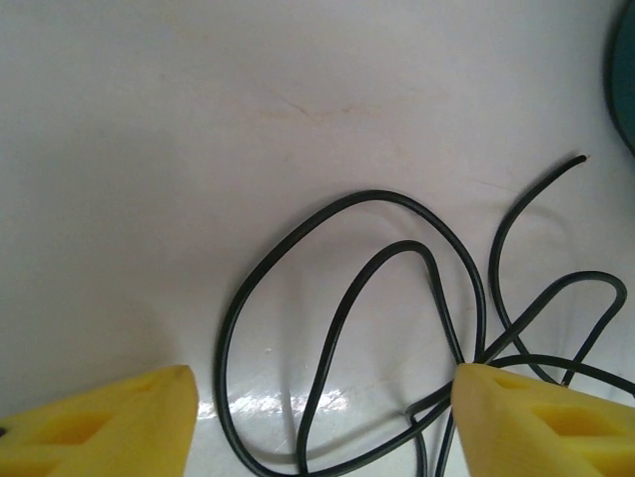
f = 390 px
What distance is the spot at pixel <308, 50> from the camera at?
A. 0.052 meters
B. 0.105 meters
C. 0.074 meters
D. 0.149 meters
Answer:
B
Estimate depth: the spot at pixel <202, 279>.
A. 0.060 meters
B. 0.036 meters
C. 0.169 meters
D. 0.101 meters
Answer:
D
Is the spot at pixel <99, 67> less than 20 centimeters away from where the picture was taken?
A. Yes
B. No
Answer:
A
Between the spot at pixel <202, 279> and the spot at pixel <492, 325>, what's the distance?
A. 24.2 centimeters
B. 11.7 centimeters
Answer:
B
